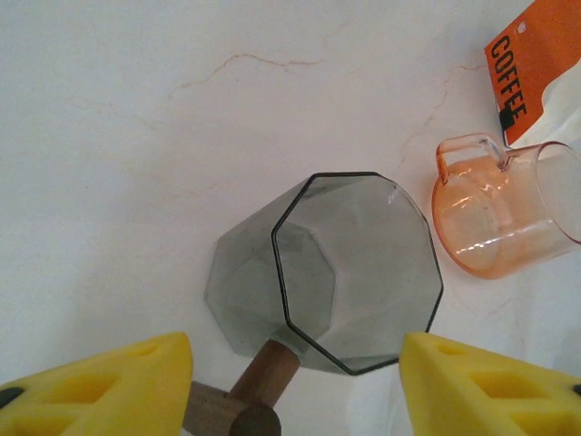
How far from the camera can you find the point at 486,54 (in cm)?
40.3

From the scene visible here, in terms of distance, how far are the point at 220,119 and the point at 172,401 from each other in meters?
0.193

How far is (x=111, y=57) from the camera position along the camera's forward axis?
0.218 metres

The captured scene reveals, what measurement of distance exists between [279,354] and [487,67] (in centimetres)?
41.2

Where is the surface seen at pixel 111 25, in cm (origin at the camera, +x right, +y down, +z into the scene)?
(-11.4, -12.1, 22.4)

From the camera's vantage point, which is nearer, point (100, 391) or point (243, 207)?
point (100, 391)

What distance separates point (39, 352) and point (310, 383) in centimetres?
14.5

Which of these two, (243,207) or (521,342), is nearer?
(243,207)

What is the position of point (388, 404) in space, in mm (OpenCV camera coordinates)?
(65, 125, 237)

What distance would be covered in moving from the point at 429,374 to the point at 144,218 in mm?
173

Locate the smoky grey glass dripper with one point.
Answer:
[336, 273]

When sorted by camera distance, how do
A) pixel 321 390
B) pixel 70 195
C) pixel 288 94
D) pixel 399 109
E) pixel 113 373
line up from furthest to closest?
pixel 399 109 → pixel 288 94 → pixel 321 390 → pixel 70 195 → pixel 113 373

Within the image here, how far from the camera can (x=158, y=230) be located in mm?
204

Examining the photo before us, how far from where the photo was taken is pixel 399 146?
0.306m

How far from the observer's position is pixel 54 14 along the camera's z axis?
8.29 inches

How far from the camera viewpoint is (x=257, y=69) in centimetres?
26.3

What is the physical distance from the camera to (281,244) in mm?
130

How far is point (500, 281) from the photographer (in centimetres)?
31.5
